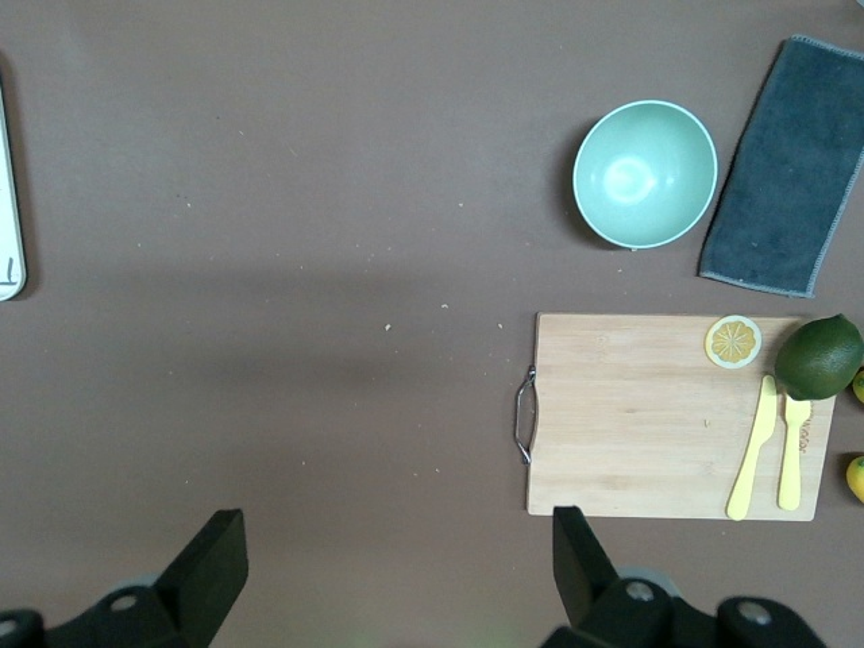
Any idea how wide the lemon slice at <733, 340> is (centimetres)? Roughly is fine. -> 6 centimetres
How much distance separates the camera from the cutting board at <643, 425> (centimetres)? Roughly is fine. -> 58 centimetres
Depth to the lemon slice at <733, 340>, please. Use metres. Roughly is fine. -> 0.55 metres
